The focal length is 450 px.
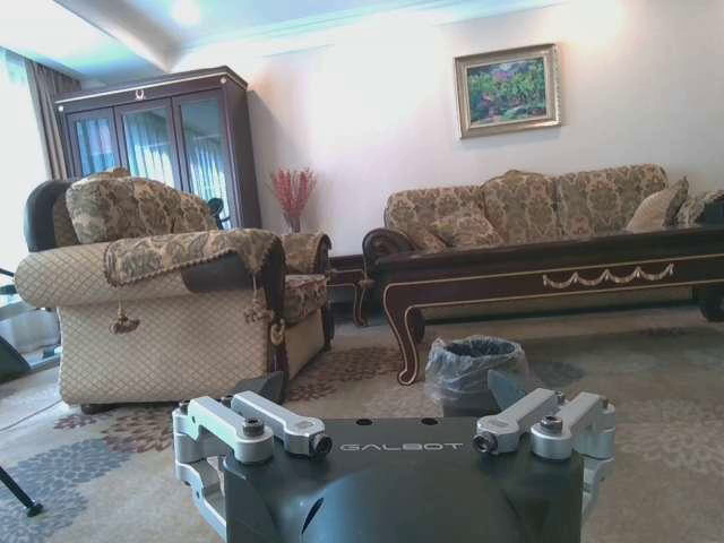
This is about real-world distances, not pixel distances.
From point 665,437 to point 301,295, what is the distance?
4.339 feet

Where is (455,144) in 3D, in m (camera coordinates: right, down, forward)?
(0.757, -1.100, 3.660)

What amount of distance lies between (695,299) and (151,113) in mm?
4124

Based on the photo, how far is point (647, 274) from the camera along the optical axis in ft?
5.27

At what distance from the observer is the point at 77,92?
363.8cm

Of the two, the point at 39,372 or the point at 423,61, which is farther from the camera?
the point at 423,61

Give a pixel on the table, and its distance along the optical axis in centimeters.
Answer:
[543,277], 166.2 centimeters

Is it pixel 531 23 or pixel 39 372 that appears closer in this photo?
pixel 39 372

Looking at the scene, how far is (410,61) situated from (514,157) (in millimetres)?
1168

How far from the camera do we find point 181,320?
1695 millimetres

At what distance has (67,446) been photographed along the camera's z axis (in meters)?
1.48

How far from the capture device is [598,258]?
1.62 m

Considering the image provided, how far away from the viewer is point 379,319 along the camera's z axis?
127.21 inches

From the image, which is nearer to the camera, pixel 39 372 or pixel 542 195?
pixel 39 372

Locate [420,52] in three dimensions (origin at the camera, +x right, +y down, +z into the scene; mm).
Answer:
(469, -1853, 3645)

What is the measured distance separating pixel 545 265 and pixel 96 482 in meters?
1.60

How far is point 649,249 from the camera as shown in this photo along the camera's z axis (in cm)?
159.0

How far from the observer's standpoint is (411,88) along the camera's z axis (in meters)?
3.68

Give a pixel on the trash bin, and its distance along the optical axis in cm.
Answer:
[475,367], 109.6 cm
